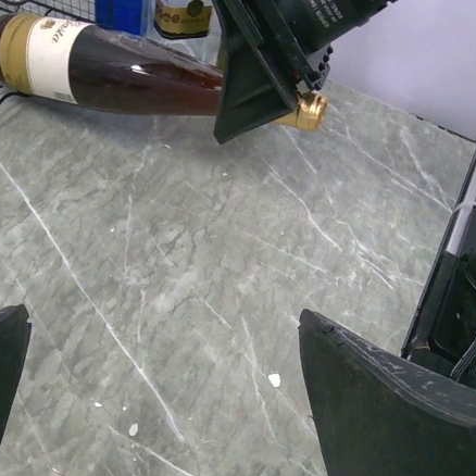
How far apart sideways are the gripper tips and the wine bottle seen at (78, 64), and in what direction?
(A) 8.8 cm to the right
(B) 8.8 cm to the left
B

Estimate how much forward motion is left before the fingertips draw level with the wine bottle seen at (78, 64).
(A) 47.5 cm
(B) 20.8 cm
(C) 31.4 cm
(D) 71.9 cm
C

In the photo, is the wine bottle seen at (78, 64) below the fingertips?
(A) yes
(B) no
B

